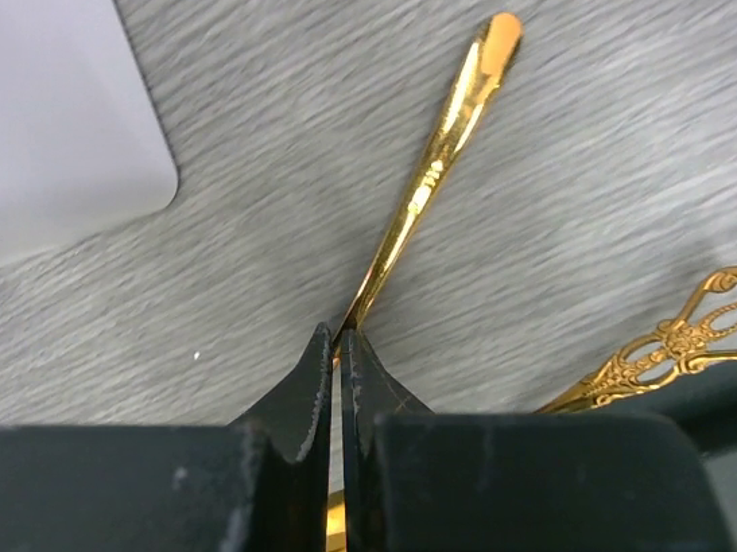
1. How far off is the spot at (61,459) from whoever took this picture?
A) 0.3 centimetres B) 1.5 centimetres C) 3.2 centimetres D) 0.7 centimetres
C) 3.2 centimetres
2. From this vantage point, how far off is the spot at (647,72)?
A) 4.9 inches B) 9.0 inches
A) 4.9 inches
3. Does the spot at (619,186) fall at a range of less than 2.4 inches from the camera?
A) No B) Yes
A) No
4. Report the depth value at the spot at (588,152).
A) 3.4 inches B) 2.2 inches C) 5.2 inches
C) 5.2 inches
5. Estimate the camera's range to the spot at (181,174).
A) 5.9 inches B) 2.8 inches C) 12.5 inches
A) 5.9 inches
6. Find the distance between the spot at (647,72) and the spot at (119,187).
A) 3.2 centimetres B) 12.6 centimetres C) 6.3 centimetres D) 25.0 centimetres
B) 12.6 centimetres
